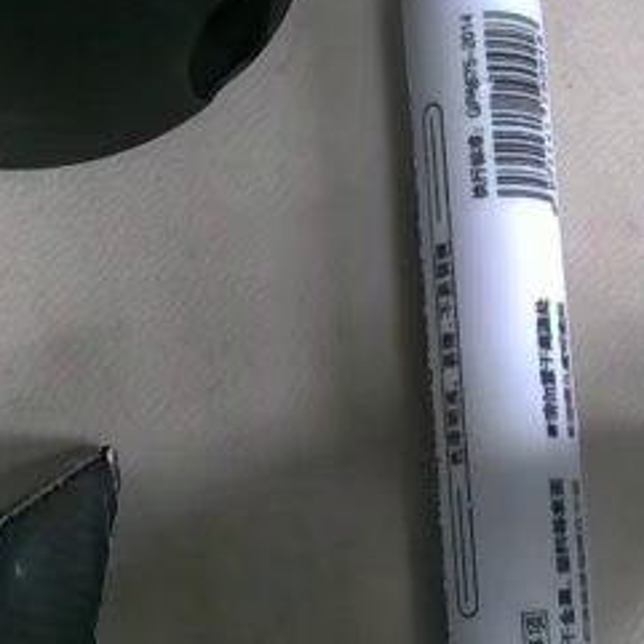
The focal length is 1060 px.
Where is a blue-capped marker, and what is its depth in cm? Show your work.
Location: (503, 362)
Opposite edges: (431, 406), (572, 396)
Apparent size = √((572 − 431)² + (406 − 396)²) = 141 px
Actual size ≈ 1.4 cm
Depth = focal length × actual size ÷ apparent size = 1060 × 1.4 ÷ 141 = 10.5 cm
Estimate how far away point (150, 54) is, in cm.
9.6
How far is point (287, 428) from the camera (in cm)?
10.7
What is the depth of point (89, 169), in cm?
11.0
